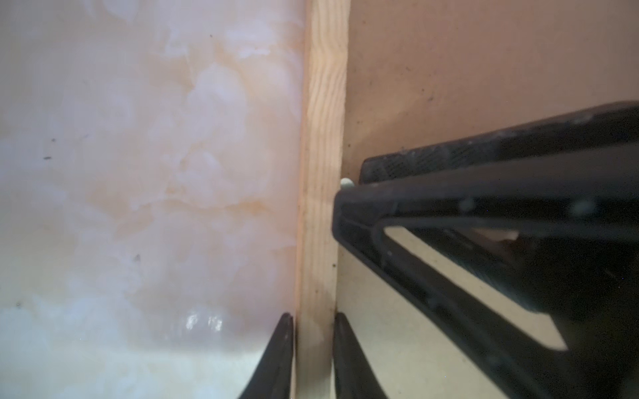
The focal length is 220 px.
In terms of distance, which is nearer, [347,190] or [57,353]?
[347,190]

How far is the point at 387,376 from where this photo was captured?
4.38 inches

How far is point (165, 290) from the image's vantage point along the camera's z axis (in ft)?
0.323

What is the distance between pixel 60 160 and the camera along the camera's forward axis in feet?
0.294

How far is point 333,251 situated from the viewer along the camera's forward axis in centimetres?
8.5

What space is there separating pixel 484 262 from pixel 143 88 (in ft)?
0.485

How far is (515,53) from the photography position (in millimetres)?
107

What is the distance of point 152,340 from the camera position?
0.325 feet

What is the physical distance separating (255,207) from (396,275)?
0.065 m

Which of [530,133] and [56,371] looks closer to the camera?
[530,133]

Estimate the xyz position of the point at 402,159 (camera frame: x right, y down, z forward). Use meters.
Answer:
(0.033, -0.013, 0.081)

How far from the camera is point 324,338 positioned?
0.283 feet

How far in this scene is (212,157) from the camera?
0.097 m

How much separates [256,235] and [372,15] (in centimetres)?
10.5

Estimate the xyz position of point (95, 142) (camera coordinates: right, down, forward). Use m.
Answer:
(-0.088, -0.021, 0.091)

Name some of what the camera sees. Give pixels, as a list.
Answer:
- rail [323,138]

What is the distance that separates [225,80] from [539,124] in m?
0.112
